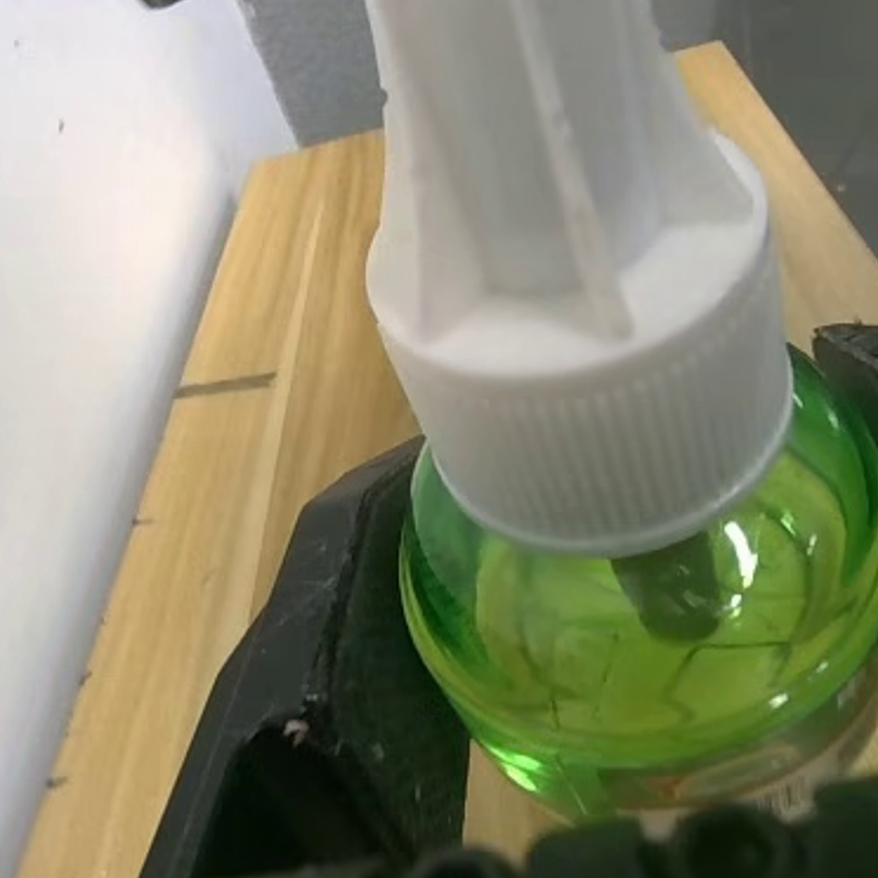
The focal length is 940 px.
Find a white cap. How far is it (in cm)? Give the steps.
Position in the image: (572, 277)
Edges: (383, 211), (745, 159)
Span in pixels = sqrt((745 - 383)**2 + (211 - 159)**2) = 366 px
Actual span ~ 2.5 cm
Depth = focal length * actual span / span in pixels = 940 * 2.5 / 366 = 6.4 cm
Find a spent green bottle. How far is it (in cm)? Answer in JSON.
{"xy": [650, 544], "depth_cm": 6.5}
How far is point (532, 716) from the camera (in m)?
0.070
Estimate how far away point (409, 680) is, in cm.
7.2
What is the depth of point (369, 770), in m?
0.064
